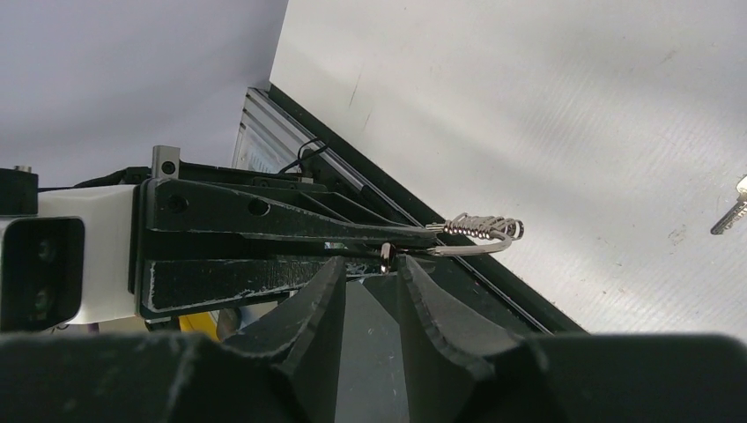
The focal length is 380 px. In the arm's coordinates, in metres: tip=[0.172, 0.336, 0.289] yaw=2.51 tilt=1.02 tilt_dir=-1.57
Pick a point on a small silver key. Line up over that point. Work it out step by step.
Small silver key: at (717, 229)
Going straight down, the gripper lands at: (429, 245)
Error right in the image ≈ 0.095 m
Error up in the image ≈ -0.011 m (as if seen from straight overhead; perspective puts the point's pixel above the landing spot)
Image right, in the arm's axes = (cos(yaw), sin(yaw)) = (cos(2.51), sin(2.51)) = (-0.807, 0.590)
Image up, in the arm's axes = (-sin(yaw), cos(yaw)) = (-0.590, -0.807)
Move = error right * image right + error up * image up = 0.095 * (-0.807, 0.590) + (-0.011) * (-0.590, -0.807) = (-0.070, 0.065) m
Target = tip + move = (0.172, 0.336) + (-0.070, 0.065) = (0.102, 0.401) m
Distance to move = sqrt((-0.070)^2 + 0.065^2) = 0.096 m
Lined up before the move (within 0.02 m)? 0.096 >= 0.02, so no
